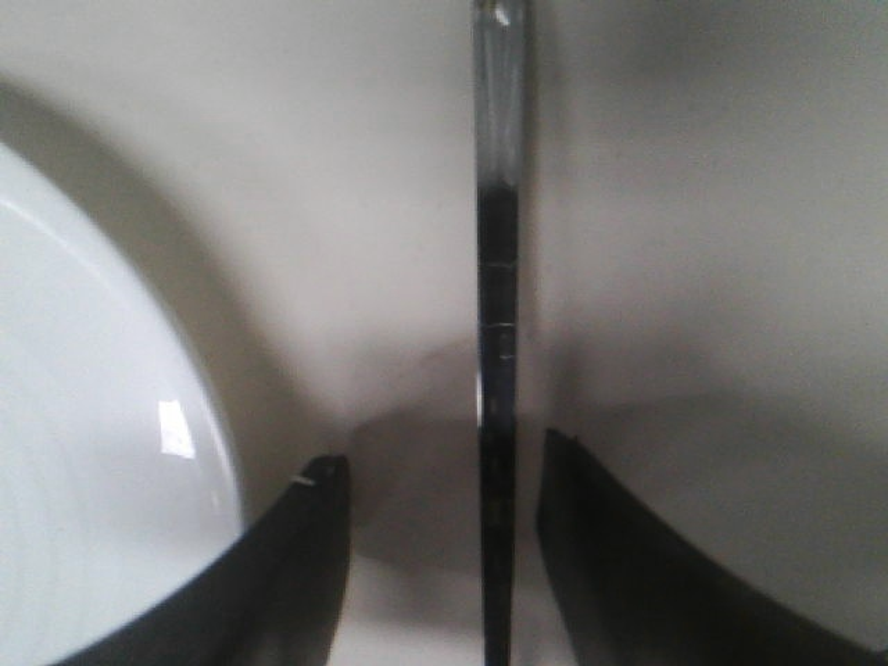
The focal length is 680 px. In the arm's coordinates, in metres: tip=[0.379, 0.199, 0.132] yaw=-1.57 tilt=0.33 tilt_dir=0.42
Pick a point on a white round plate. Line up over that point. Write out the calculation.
White round plate: at (121, 496)
Where the gripper would land: (464, 485)
Gap right in the image ≈ -0.063 m
Gap up in the image ≈ 0.000 m
Image right, in the arm's axes = (cos(yaw), sin(yaw)) = (cos(-1.57), sin(-1.57)) = (0.001, -1.000)
Image up, in the arm's axes = (-sin(yaw), cos(yaw)) = (1.000, 0.001)
Move = gap right * image right + gap up * image up = -0.063 * (0.001, -1.000) + 0.000 * (1.000, 0.001) = (0.000, 0.063) m
Goal = tip + move = (0.379, 0.199) + (0.000, 0.063) = (0.379, 0.262) m
Length of the move = sqrt(0.000^2 + 0.063^2) = 0.063 m
Lined up before moving (within 0.02 m)? 0.063 >= 0.02, so no
